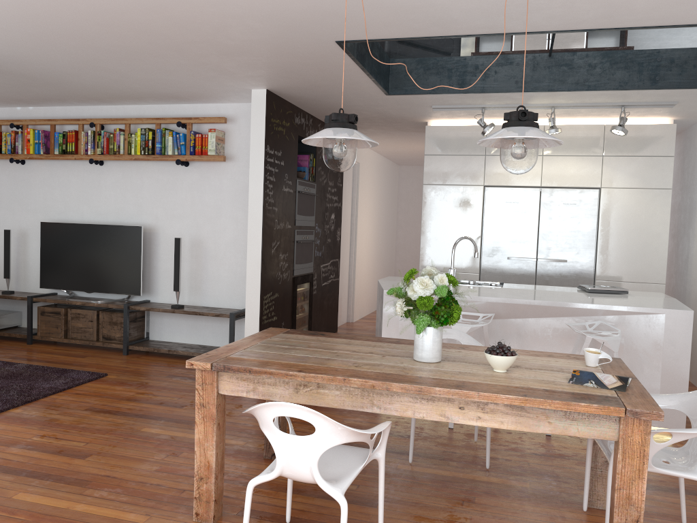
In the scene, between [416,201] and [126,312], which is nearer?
[126,312]

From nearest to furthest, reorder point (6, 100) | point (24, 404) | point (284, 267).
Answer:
point (24, 404) < point (284, 267) < point (6, 100)

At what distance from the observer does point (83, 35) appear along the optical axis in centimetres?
388

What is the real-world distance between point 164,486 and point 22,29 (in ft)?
9.63

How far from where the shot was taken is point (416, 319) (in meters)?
2.74

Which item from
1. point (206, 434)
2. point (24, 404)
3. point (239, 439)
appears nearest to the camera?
point (206, 434)

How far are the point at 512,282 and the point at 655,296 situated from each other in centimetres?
174

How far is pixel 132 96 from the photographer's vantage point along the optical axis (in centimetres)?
576

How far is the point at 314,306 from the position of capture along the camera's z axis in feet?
22.3

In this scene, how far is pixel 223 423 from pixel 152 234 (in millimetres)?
3917

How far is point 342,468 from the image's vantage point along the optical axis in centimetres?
240

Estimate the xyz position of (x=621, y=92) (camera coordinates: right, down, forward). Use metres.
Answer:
(2.19, -1.36, 4.85)

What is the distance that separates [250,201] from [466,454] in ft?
9.38

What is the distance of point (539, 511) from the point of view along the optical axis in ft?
9.64

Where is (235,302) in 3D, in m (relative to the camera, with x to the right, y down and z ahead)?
(-1.12, 0.41, 6.00)

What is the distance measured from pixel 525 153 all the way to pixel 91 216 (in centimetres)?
516

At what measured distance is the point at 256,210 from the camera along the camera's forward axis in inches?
209

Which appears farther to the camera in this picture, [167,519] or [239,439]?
[239,439]

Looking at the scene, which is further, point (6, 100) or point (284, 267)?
point (6, 100)

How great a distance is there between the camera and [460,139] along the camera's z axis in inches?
248

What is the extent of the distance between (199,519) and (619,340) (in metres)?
2.78

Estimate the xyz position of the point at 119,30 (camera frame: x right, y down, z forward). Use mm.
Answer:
(-1428, -1436, 3763)

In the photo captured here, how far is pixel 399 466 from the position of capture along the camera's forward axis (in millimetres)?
3417
